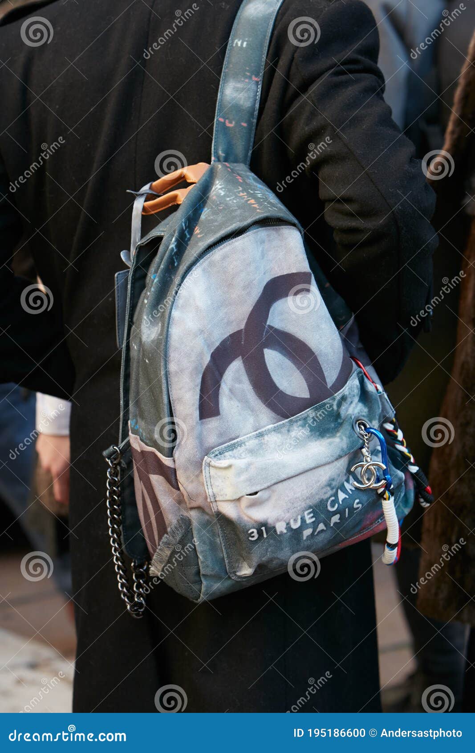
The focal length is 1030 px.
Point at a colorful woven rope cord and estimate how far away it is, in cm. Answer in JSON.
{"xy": [410, 463], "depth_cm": 110.1}
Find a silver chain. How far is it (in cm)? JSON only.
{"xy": [116, 543], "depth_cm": 110.9}
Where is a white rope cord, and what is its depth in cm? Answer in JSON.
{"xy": [391, 531], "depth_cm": 105.3}
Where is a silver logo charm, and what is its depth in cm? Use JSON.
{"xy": [367, 465], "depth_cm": 102.6}
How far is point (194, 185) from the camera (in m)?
1.03
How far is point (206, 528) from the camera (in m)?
1.00
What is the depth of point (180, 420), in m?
0.99
